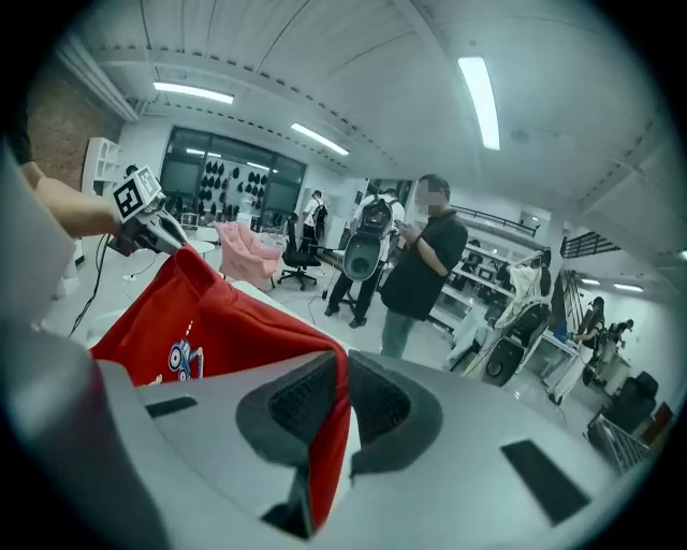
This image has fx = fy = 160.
Quick one: pixel x=454, y=321 nearer the lens than pixel x=257, y=134?
Answer: Yes.
Quick one: pixel x=223, y=203 nearer the lens than pixel x=424, y=149?
Answer: No.
Quick one: pixel x=458, y=183 nearer the lens than pixel x=357, y=264?
Answer: No.
Estimate the distance between the camera and pixel x=346, y=127. I need it in meters.
Answer: 2.25
Please give distance of pixel x=424, y=149 from pixel x=458, y=183. I need it in meters.
Answer: 1.26
